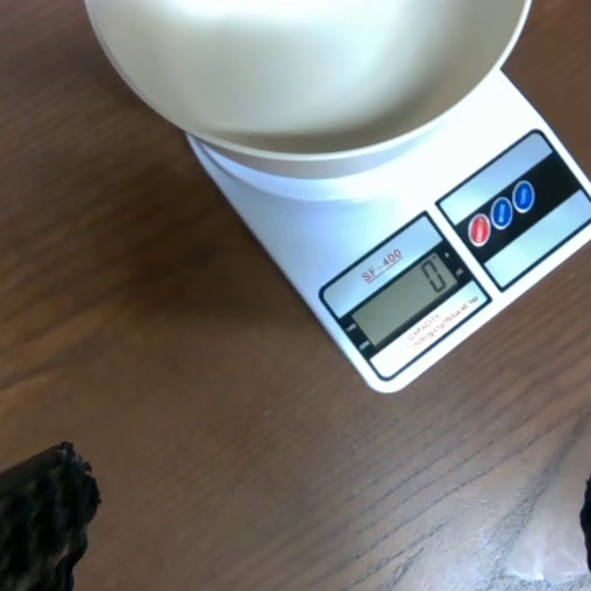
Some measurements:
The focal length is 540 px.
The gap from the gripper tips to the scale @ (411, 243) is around 179 mm.
